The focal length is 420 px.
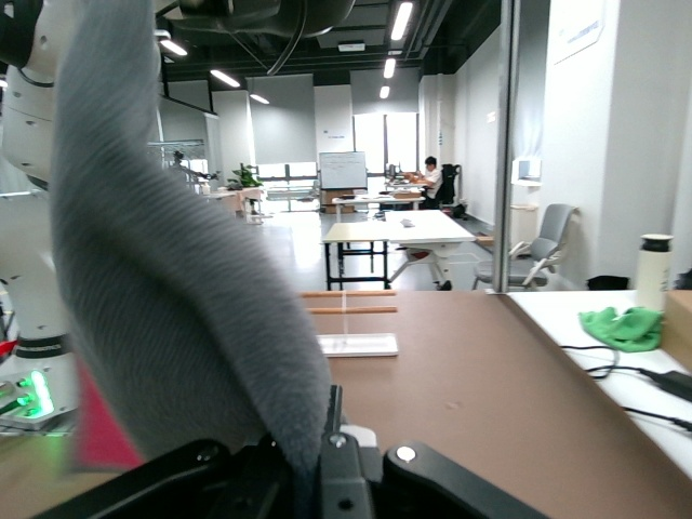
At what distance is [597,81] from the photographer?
2651 millimetres

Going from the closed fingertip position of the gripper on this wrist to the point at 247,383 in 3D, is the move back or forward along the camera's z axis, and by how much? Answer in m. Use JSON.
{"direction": "back", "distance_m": 0.044}

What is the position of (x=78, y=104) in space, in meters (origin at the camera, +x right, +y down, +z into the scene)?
(-0.076, -0.044, 0.116)

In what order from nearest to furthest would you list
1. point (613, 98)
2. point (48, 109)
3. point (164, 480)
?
point (164, 480) → point (48, 109) → point (613, 98)

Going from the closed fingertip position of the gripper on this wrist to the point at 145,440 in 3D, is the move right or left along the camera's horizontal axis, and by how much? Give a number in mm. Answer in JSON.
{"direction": "left", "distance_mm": 57}

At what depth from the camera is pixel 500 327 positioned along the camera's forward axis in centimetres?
104.8

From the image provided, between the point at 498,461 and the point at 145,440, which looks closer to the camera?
the point at 145,440

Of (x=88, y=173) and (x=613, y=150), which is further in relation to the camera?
(x=613, y=150)

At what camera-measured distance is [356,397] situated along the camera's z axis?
2.478ft

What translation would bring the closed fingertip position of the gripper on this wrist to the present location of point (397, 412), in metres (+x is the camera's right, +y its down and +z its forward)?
(0.093, 0.196, 0.541)

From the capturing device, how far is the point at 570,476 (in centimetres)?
54.3

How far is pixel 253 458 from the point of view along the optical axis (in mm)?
111

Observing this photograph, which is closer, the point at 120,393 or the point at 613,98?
the point at 120,393

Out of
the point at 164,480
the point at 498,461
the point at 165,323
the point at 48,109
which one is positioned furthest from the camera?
the point at 498,461

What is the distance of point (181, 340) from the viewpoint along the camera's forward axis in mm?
129

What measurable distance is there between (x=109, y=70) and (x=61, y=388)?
80.8 cm

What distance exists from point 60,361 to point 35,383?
4.9 centimetres

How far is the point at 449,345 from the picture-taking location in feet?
3.122

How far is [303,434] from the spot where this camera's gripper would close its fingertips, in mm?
49

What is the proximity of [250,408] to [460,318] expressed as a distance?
3.429 ft

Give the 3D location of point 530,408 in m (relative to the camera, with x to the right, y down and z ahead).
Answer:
(0.306, 0.248, 0.701)

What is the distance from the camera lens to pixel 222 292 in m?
0.119

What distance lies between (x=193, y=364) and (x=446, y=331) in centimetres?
96.2

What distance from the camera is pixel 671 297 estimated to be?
904 mm

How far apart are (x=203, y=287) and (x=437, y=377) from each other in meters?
0.756

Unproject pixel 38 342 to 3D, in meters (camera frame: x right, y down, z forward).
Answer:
(-0.534, 0.139, 0.713)

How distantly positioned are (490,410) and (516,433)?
0.065 meters
